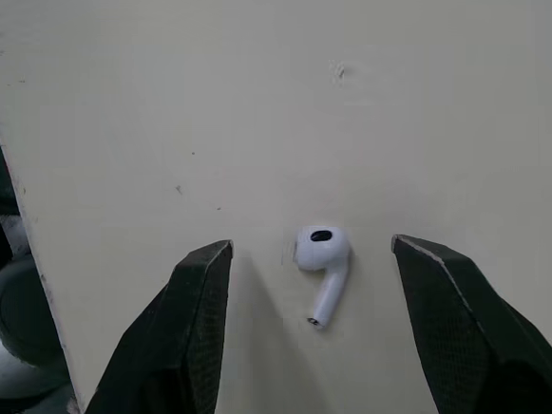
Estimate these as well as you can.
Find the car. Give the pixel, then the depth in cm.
No car in this image
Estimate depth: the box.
Not in this picture
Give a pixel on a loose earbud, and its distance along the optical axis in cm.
(x=319, y=258), 10.9 cm
